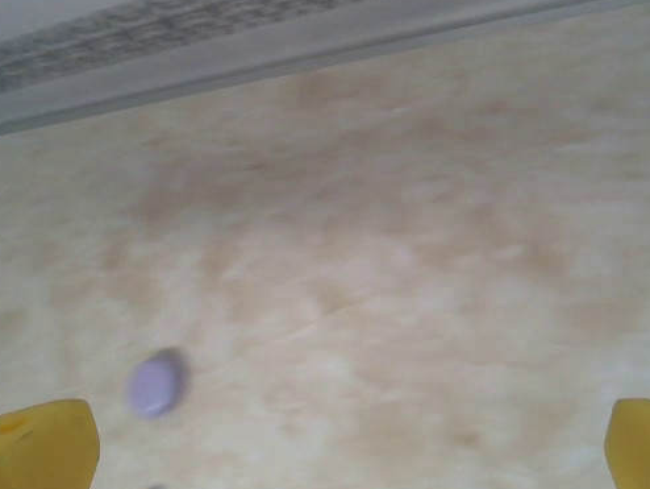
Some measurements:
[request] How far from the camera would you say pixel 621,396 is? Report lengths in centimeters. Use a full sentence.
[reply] The range from the camera to pixel 621,396 is 30.3 centimeters.
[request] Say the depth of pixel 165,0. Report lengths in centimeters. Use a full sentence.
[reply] Pixel 165,0 has a depth from the camera of 52.8 centimeters.
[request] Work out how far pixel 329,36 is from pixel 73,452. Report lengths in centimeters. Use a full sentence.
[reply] Pixel 329,36 and pixel 73,452 sit about 51.5 centimeters from each other.
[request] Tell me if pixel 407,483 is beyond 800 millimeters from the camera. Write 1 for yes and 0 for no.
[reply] 0
